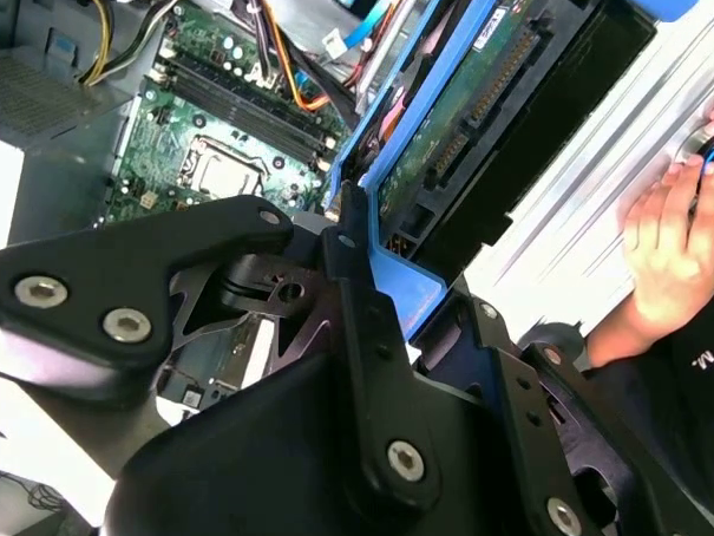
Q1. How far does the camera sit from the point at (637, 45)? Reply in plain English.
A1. 100 millimeters.

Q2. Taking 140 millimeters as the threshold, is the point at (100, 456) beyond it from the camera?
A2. Nope.

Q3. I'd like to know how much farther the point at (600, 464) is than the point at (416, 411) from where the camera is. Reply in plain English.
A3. 23 millimeters farther.

